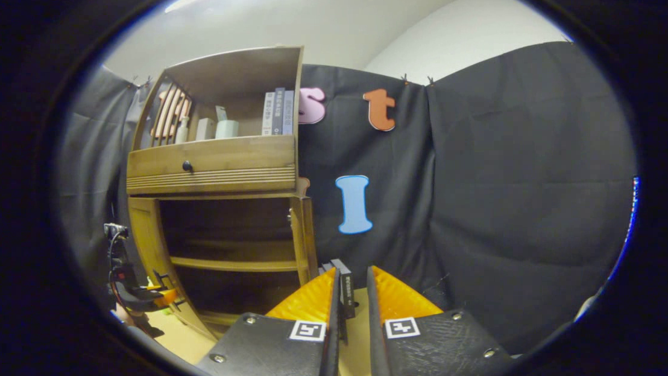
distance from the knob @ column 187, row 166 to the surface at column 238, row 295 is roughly 70.5 cm
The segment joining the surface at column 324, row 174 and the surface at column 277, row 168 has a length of 45.2 cm.
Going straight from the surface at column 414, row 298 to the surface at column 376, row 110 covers 108.0 cm.
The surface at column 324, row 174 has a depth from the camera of 90.1 cm.
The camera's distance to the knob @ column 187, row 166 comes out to 38.7 cm.
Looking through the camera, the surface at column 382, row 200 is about 94.5 cm away.
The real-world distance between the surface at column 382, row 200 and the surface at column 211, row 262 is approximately 80.8 cm.
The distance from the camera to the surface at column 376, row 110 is 98.8 cm.
